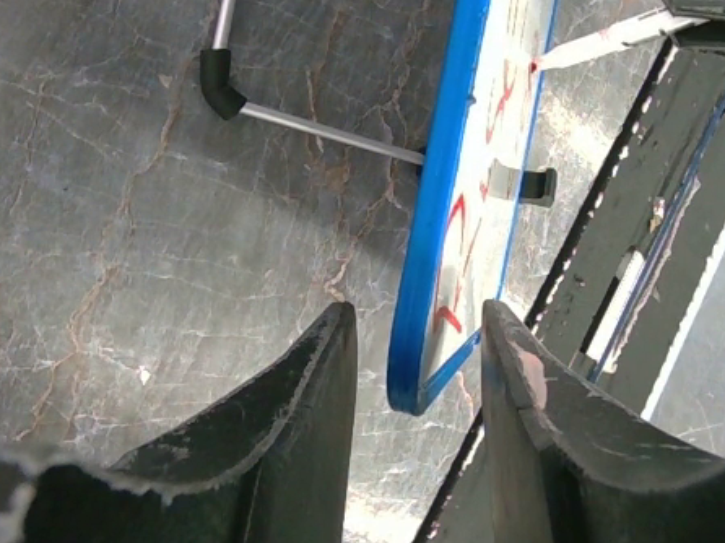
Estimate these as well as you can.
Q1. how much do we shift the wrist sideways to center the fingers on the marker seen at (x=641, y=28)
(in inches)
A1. right 3.0

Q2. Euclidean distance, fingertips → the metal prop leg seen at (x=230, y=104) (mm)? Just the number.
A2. 146

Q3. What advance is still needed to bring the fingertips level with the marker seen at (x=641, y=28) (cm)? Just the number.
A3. 12.6

